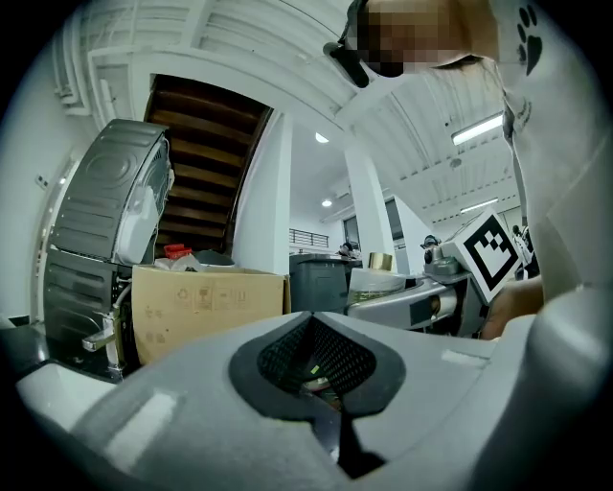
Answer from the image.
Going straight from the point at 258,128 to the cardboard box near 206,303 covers 166 centimeters.
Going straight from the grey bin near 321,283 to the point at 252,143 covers 159 centimeters.
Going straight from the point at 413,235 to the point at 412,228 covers 27 centimeters.
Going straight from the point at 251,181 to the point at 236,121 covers 74 centimeters.
